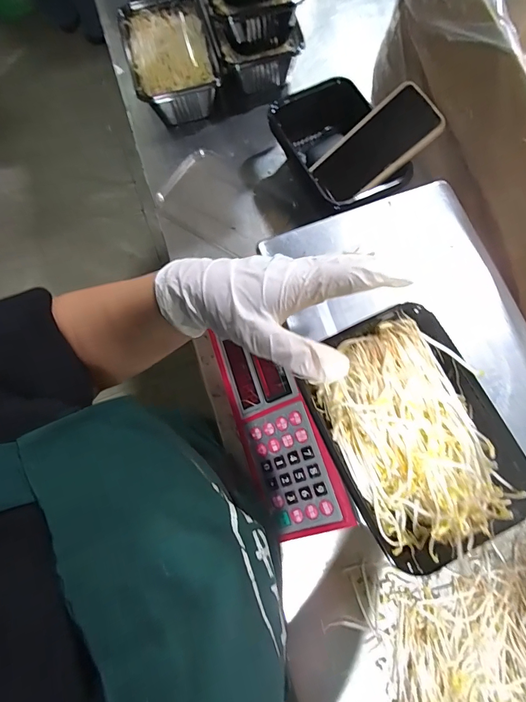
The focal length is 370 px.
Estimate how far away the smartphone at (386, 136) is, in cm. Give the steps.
Edge pixels: (325, 193), (430, 101)
Physical span across the view ≈ 17.1 cm
Span in the image = √((430 - 325)² + (193 - 101)²) = 140 px
Distance from the camera = focal length × physical span / span in the image = 370 × 17.1 / 140 = 45.2 cm
